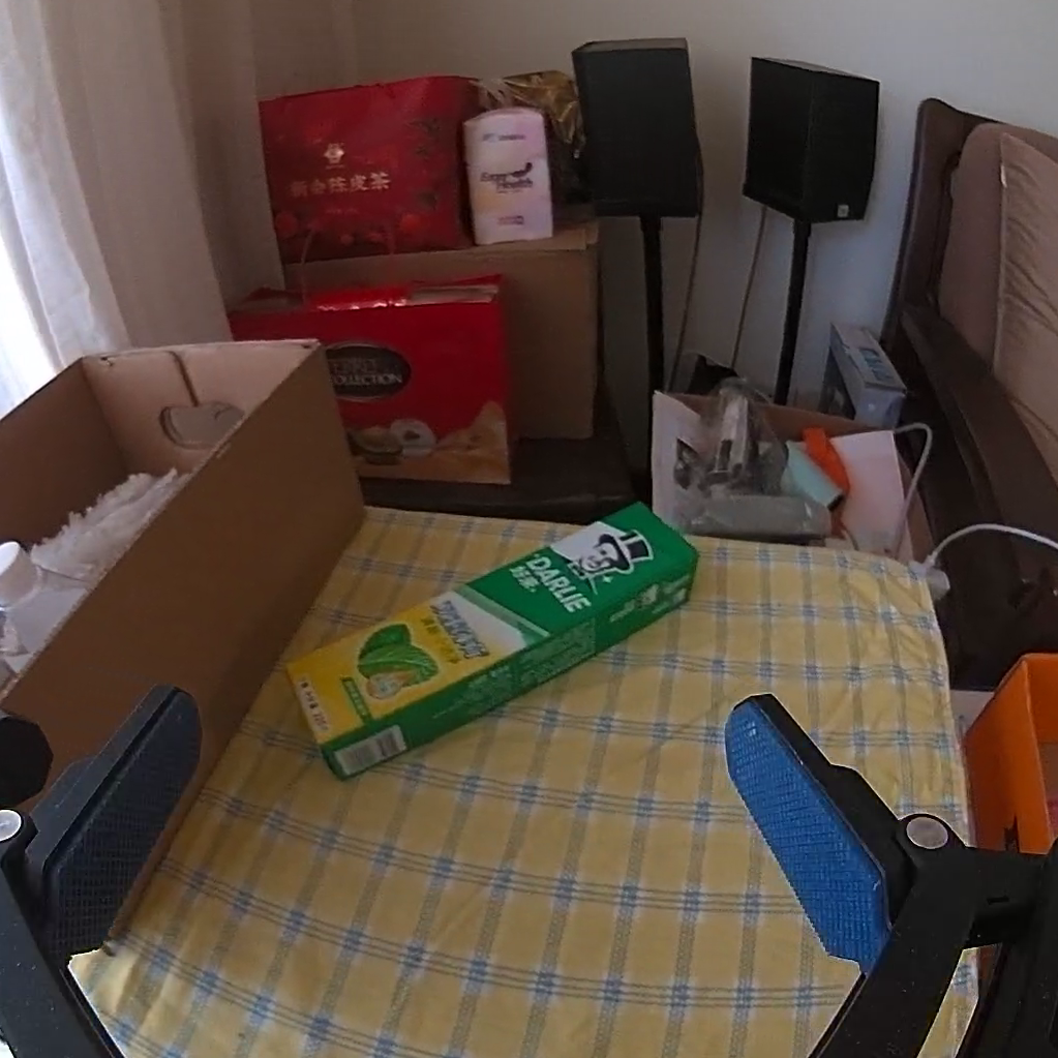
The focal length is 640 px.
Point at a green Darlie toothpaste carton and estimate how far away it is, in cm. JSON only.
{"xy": [442, 663], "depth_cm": 30.8}
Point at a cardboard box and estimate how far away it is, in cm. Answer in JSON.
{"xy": [551, 318], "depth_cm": 72.1}
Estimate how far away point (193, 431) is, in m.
0.471
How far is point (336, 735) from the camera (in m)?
0.280
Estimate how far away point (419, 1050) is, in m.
0.192
